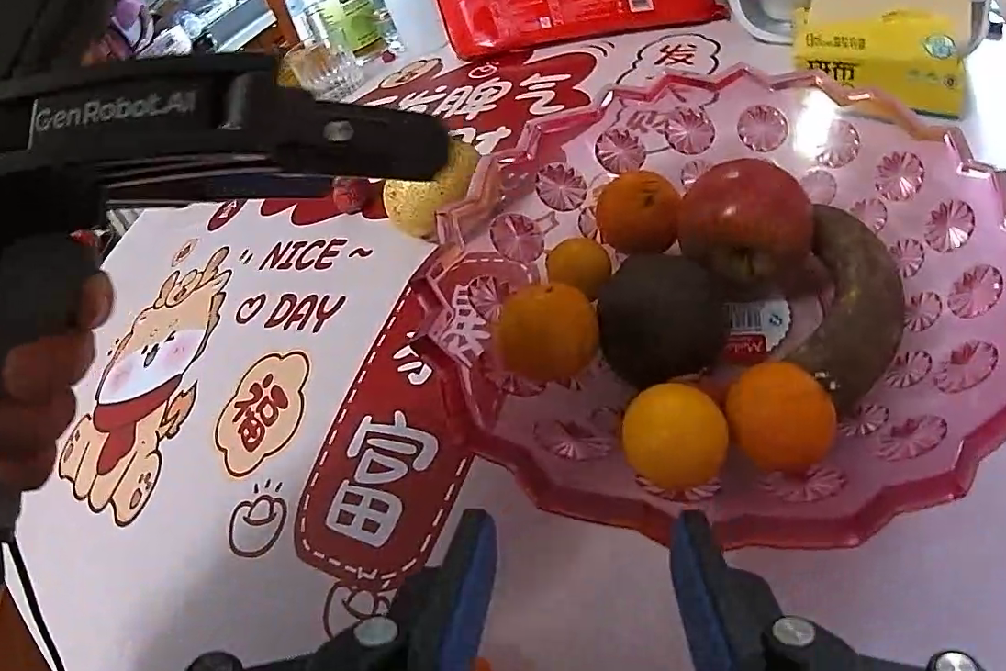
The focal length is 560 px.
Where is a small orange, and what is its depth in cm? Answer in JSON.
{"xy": [781, 415], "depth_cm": 16.8}
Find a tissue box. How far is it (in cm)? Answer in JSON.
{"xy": [903, 55], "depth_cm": 30.5}
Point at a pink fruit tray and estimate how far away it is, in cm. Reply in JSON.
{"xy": [965, 378], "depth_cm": 17.5}
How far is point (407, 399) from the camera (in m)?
0.291
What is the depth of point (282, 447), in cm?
29.4
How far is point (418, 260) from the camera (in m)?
0.357
